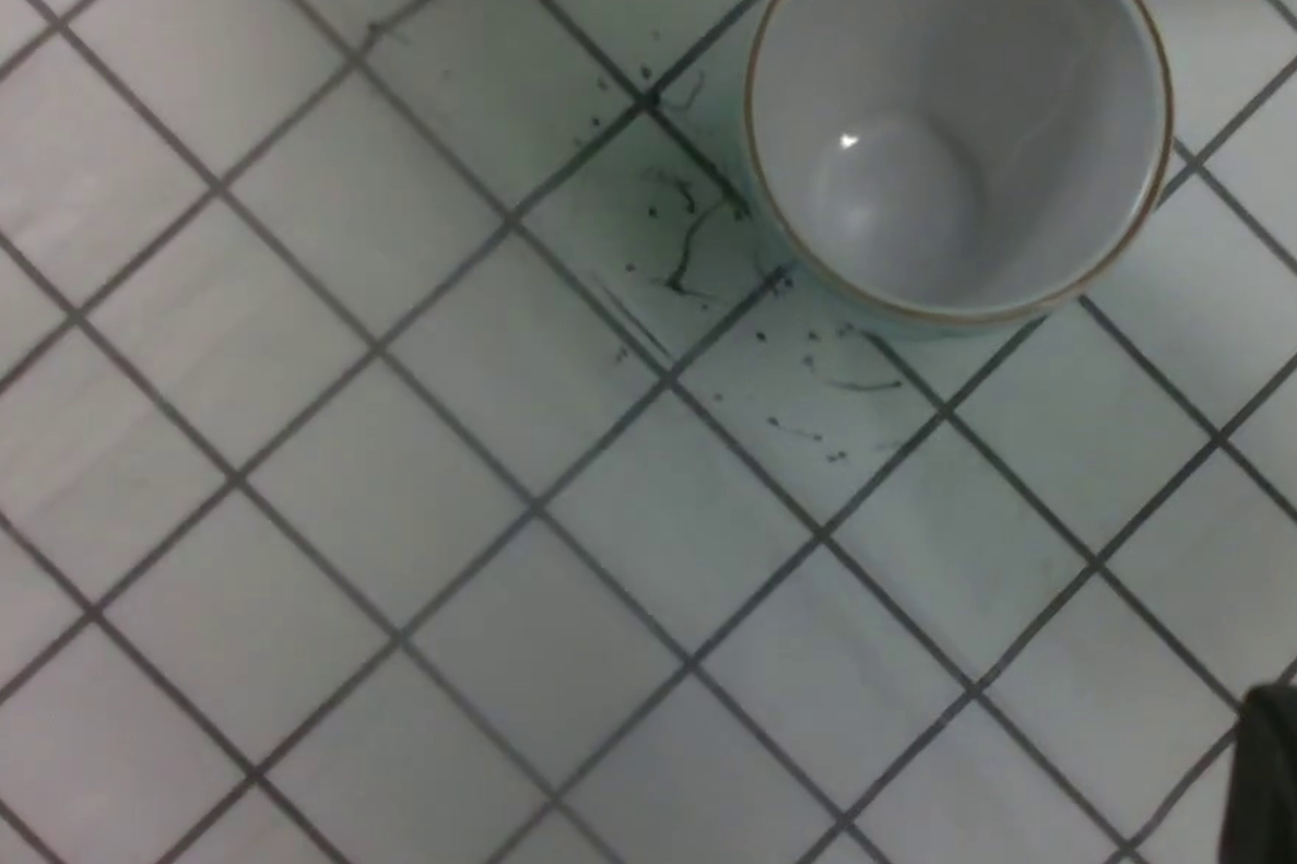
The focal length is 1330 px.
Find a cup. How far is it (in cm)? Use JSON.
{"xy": [961, 87], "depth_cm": 28.1}
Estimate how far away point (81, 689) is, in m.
0.28
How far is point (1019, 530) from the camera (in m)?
0.30
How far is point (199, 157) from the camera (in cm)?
28.7
